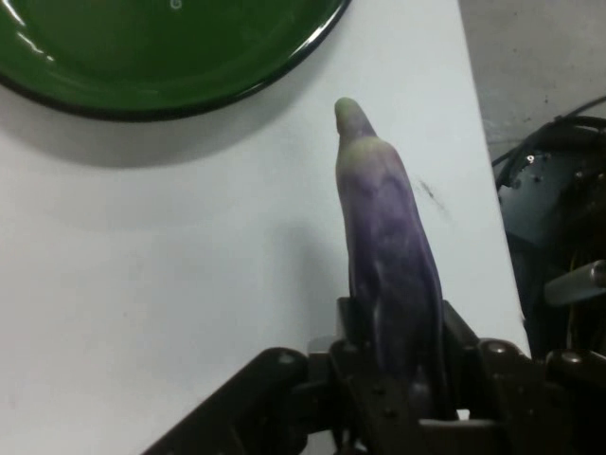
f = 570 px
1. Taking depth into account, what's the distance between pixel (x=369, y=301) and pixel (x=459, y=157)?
In the real scene, pixel (x=369, y=301) and pixel (x=459, y=157) are separated by 6.0 in, point to point.
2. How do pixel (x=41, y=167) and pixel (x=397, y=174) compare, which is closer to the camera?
Of pixel (x=41, y=167) and pixel (x=397, y=174), the shallower in depth is pixel (x=397, y=174).
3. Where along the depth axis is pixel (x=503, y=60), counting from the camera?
The estimated depth of pixel (x=503, y=60) from the camera is 42.2 in.
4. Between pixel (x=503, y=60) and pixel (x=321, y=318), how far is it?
A straight line from pixel (x=321, y=318) to pixel (x=503, y=60) would be 37.4 in long.
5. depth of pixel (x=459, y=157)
From the viewpoint of this photo, pixel (x=459, y=157) is 11.3 in away.
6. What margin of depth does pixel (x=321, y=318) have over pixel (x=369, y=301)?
The distance from the camera to pixel (x=321, y=318) minus the distance to pixel (x=369, y=301) comes out to 4.3 in.
